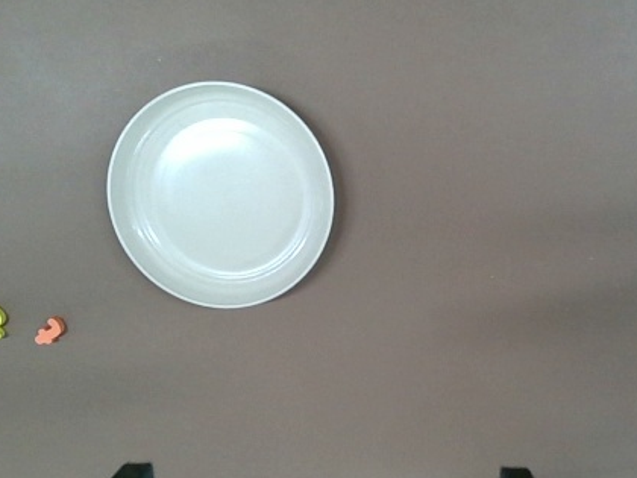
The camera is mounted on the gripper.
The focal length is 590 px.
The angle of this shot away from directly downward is 13°.
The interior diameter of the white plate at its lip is 18.7 cm.
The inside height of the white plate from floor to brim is 2.1 cm.
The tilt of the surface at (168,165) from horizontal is 6°.
